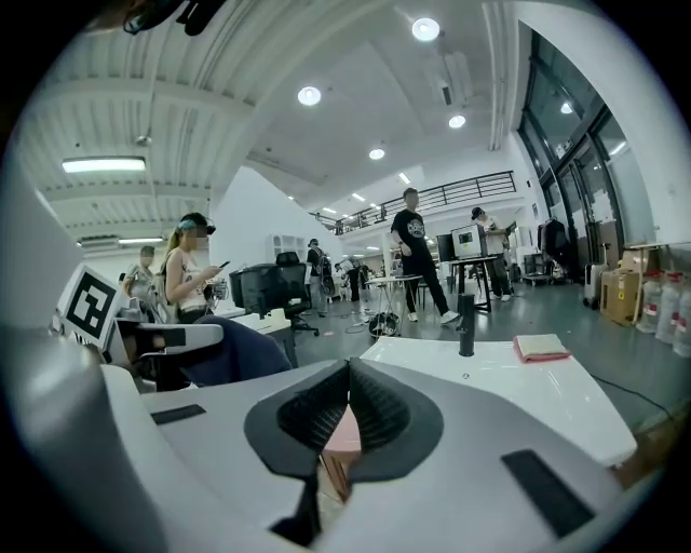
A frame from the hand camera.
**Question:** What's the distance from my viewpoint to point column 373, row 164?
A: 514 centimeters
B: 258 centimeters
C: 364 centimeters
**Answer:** A

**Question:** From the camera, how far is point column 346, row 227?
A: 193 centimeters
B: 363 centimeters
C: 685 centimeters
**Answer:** C

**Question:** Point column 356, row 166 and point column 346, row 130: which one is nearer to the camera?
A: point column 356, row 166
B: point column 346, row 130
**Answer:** B

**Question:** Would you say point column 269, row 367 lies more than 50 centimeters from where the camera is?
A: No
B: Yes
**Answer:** A

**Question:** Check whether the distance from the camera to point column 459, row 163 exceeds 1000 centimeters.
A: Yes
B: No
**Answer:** B

